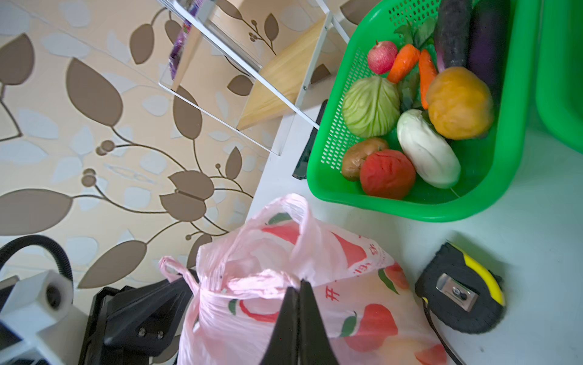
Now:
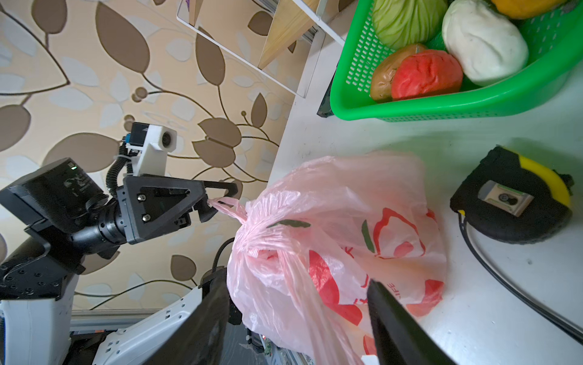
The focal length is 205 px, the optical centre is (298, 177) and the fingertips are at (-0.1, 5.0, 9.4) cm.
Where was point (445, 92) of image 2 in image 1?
[404, 192]
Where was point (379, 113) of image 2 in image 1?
[350, 203]
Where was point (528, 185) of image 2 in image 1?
[472, 283]
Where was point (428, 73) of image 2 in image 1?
[390, 172]
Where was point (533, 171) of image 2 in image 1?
[476, 271]
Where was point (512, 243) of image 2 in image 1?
[466, 333]
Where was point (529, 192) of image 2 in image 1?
[474, 290]
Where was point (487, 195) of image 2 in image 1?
[443, 287]
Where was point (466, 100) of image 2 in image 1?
[421, 213]
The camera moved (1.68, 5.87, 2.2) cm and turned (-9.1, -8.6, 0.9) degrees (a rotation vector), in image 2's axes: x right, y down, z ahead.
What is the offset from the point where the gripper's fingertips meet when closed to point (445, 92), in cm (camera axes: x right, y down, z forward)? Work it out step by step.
Same point in image 1: (404, 192)
Lens distortion: small, but non-square pixels can throw off triangulation
Estimated depth ~ 23.3 cm
Right of the camera ~ 16.7 cm
Down from the camera ~ -9.0 cm
From the fingertips = (right, down, depth) - fingertips = (16.7, -9.0, 23.3) - (-0.1, 5.0, 9.4) = (16.8, -14.0, 13.9) cm
Would the fingertips close on that exact spot? no
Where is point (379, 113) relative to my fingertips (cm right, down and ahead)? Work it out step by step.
Same point in image 1: (350, 203)
Lens distortion: small, but non-square pixels can throw off triangulation
Estimated depth ~ 24.0 cm
Right of the camera ~ 9.4 cm
Down from the camera ~ -7.0 cm
From the fingertips = (right, down, depth) - fingertips = (9.4, -7.0, 24.0) - (-0.1, 5.0, 9.4) = (9.5, -12.0, 14.6) cm
Would the fingertips close on that exact spot? no
